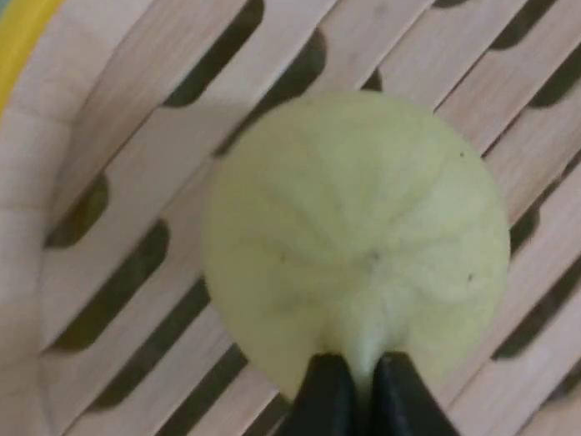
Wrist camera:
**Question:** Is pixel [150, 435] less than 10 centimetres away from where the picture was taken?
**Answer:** No.

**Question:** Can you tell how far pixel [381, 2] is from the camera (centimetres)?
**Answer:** 15.5 centimetres.

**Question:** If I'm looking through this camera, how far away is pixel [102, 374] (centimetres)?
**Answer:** 15.9 centimetres.

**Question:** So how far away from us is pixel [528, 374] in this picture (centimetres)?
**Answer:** 15.3 centimetres.

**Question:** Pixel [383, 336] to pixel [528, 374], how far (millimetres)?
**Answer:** 51 millimetres.

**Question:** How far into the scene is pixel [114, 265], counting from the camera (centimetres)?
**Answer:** 15.8 centimetres.

